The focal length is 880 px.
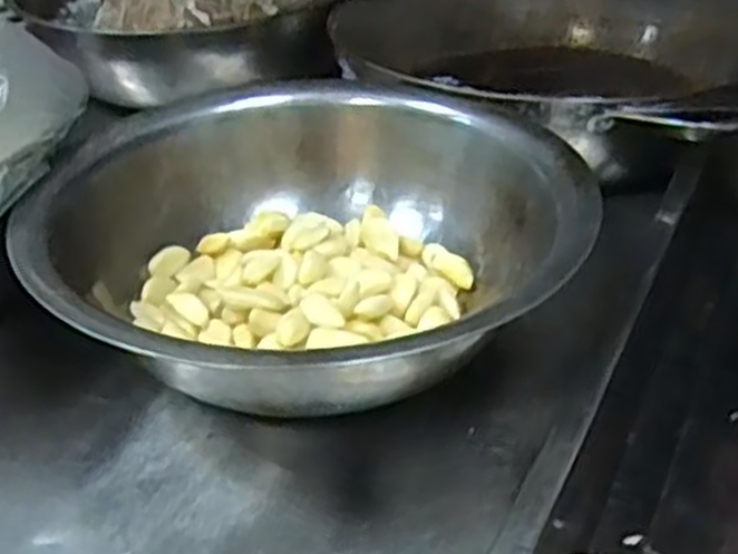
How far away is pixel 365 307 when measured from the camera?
0.467 meters

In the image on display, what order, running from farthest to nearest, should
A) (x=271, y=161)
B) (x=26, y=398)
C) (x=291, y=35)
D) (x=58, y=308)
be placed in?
(x=291, y=35)
(x=271, y=161)
(x=26, y=398)
(x=58, y=308)

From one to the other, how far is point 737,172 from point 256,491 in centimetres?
36.9

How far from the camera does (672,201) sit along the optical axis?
49.3 centimetres

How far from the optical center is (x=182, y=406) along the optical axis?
1.420 feet

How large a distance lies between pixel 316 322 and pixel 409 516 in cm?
12.3

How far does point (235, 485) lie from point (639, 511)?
0.568 ft

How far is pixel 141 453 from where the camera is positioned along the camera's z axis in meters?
0.405

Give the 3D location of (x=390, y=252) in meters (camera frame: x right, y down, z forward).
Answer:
(0.012, -0.014, 0.521)

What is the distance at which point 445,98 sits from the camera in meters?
0.537

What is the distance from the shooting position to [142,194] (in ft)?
1.675

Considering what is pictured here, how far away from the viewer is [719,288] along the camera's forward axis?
19.48 inches

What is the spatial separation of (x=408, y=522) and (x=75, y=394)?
0.640 feet

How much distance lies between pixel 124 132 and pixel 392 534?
299 millimetres

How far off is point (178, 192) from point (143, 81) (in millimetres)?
255

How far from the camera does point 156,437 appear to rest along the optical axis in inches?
16.32

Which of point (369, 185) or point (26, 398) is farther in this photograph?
point (369, 185)

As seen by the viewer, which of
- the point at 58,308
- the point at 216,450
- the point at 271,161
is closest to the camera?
the point at 58,308

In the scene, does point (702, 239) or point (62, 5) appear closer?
point (702, 239)

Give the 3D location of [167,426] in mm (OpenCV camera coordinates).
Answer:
(-97, 72, 421)

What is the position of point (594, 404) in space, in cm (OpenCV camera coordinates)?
(8.9, 5.1, 35.1)

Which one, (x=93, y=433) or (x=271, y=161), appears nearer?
(x=93, y=433)

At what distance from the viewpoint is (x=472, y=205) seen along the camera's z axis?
0.497 m
